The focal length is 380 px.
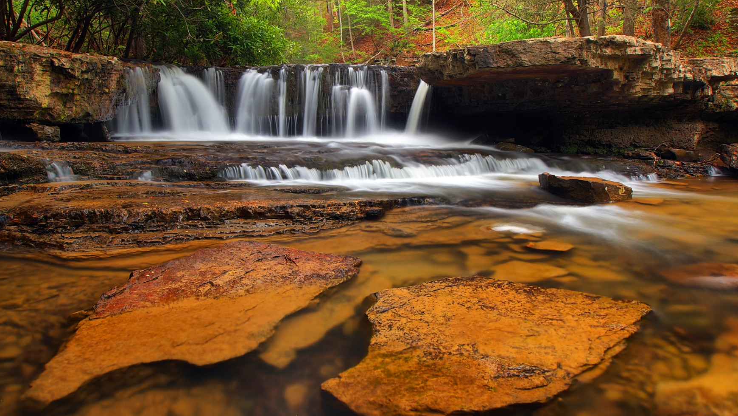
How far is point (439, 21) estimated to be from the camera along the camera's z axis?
2382 centimetres

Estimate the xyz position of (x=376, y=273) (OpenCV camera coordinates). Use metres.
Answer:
(0.06, 0.49, 2.86)

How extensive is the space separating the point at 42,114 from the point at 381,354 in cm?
927

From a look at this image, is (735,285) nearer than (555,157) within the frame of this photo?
Yes

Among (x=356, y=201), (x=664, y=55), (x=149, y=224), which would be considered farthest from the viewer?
(x=664, y=55)

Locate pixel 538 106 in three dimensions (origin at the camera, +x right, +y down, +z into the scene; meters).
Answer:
(4.52, -2.69, 9.88)

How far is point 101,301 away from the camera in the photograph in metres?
2.26

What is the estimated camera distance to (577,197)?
5578 millimetres

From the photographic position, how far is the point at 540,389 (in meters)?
1.56

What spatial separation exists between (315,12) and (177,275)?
28.0 metres

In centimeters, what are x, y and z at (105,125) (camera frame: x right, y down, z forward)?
(-655, -206, 959)

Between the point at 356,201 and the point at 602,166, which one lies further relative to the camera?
the point at 602,166

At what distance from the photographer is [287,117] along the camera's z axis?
1220cm

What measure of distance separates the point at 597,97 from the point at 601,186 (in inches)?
176

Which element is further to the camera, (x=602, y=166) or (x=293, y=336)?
(x=602, y=166)

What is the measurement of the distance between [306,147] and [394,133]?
171 inches

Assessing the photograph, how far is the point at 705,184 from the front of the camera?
7137 mm

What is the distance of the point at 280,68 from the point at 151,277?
35.6ft

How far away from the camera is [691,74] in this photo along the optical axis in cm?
796

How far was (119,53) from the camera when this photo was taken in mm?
12930

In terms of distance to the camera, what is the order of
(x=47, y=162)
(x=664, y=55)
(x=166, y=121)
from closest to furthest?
(x=47, y=162) → (x=664, y=55) → (x=166, y=121)

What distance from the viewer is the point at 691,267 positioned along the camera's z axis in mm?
2986

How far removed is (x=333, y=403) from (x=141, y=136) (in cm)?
1075
